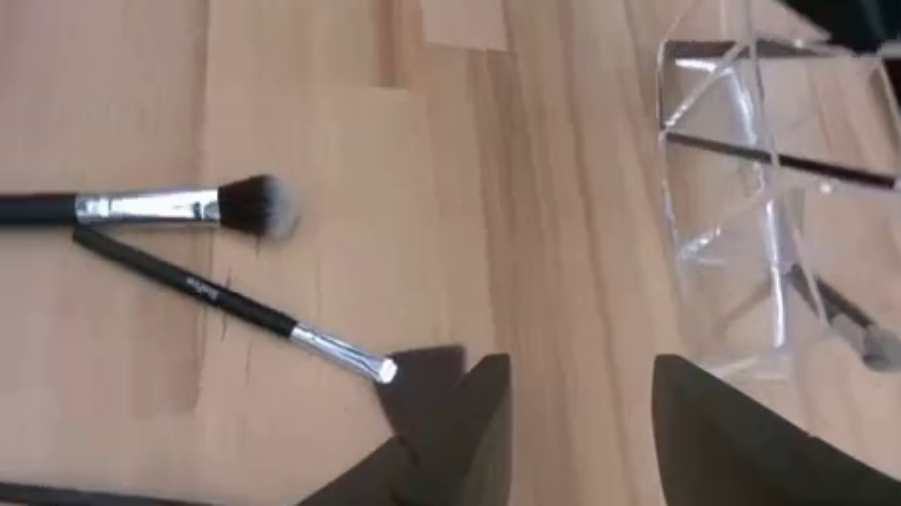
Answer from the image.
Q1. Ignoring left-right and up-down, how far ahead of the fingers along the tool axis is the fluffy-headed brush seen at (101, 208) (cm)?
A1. 12.0 centimeters or so.

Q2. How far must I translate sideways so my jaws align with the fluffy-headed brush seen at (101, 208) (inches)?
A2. Looks like 6.3 inches left.

